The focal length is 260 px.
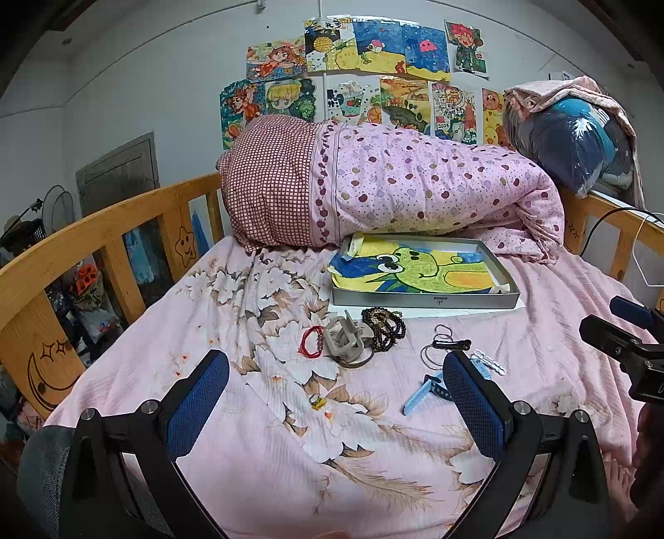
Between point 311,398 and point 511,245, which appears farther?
point 511,245

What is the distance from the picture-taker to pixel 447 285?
0.469m

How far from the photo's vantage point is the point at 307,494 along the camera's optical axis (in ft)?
0.511

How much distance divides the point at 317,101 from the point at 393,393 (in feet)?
4.126

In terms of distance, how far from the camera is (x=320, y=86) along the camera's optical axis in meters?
0.978

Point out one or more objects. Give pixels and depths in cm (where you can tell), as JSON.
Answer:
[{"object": "small ring", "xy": [316, 400]}, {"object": "rolled pink quilt", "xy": [394, 195], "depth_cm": 52.8}, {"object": "red bracelet", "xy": [311, 341]}]

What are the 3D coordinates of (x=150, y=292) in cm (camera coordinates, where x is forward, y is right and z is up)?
(144.6, -128.0, -9.3)

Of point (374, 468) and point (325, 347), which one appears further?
point (325, 347)

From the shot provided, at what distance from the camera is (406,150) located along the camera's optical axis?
568 millimetres

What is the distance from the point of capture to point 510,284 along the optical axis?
0.413 metres

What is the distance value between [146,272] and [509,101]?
2.152 meters

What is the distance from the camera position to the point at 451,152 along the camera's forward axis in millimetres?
564

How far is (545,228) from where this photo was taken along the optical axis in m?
0.477

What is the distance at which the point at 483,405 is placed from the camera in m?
0.066

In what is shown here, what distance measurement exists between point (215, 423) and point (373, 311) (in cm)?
28.1

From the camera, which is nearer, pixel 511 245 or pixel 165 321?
pixel 165 321

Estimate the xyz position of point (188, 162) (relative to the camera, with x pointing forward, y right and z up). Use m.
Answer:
(1.132, -0.797, 0.647)

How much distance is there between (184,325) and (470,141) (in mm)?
1479
